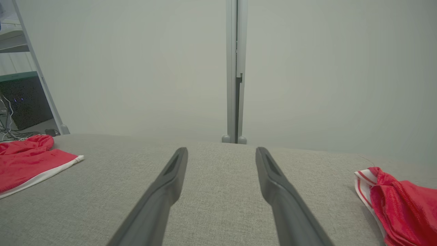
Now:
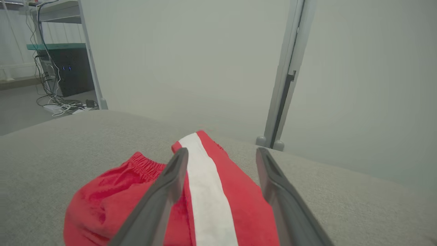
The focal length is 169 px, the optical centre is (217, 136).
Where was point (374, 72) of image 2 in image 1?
[303, 66]
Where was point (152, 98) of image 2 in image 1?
[116, 116]
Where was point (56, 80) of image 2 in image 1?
[8, 114]
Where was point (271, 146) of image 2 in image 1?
[236, 142]
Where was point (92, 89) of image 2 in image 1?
[50, 118]
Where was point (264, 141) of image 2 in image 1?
[229, 139]
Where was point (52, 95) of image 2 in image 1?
[6, 130]
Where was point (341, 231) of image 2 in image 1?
hidden
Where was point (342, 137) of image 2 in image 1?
[291, 124]
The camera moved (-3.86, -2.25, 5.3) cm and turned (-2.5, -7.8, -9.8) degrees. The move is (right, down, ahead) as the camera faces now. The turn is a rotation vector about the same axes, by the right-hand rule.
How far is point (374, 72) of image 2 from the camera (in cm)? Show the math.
Same point in image 1: (303, 66)
Lens distortion: too large to triangulate
Depth ~ 45.6 cm
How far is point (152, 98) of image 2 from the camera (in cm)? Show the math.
Same point in image 1: (116, 116)
Lens distortion: small
Corrected for the turn = (116, 116) rotated by (2.5, 7.8, 9.8) degrees = (149, 96)
Parallax in x = 149 - 152 = -3 px, too small to triangulate
Depth ~ 85.0 cm
